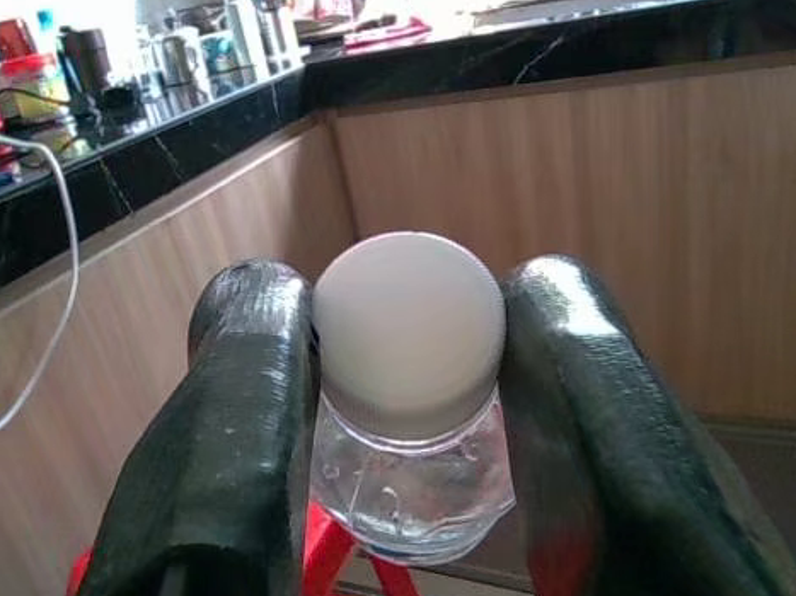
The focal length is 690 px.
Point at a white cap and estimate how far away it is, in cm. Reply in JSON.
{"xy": [408, 305], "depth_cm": 9.4}
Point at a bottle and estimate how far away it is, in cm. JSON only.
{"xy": [411, 472], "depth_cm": 11.1}
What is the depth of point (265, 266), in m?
0.098
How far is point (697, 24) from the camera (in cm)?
102.9
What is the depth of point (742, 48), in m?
1.016
